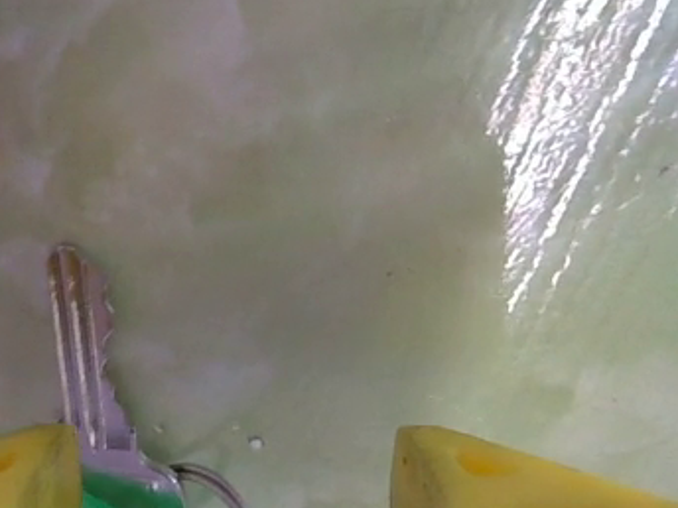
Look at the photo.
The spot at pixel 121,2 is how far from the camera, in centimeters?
8.1
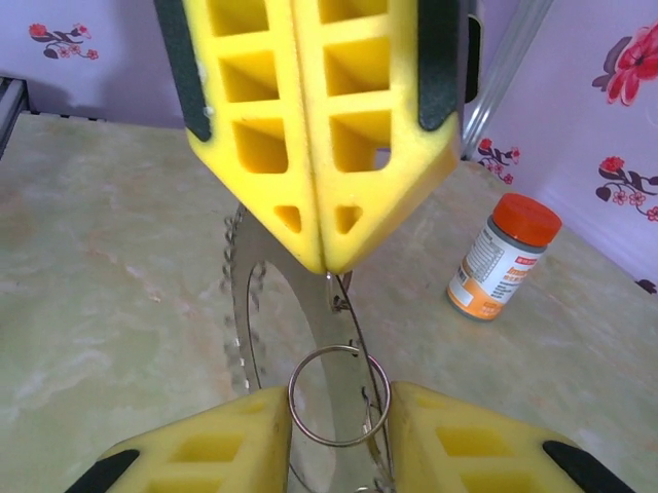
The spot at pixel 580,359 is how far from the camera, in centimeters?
36.2
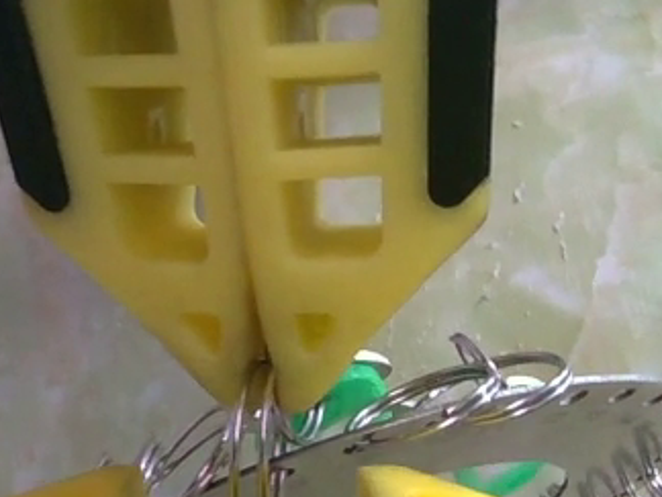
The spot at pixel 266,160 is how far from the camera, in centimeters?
8.0
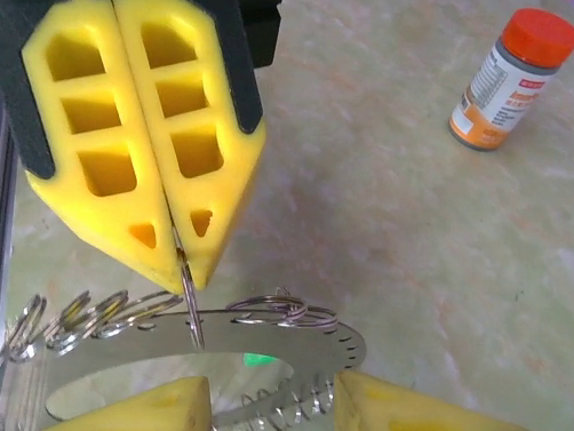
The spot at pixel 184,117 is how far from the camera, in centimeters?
9.4
